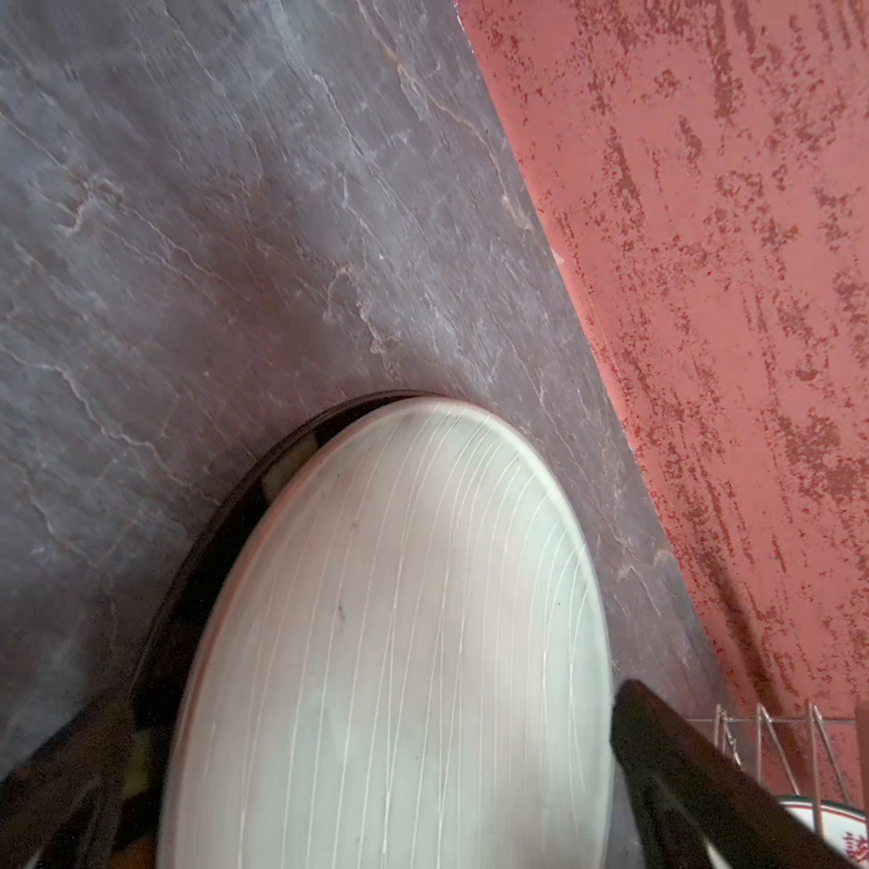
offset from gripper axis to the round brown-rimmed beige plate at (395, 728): Right: 0.01 metres / down: 0.07 metres.
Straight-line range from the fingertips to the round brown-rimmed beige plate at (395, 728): 0.08 metres.
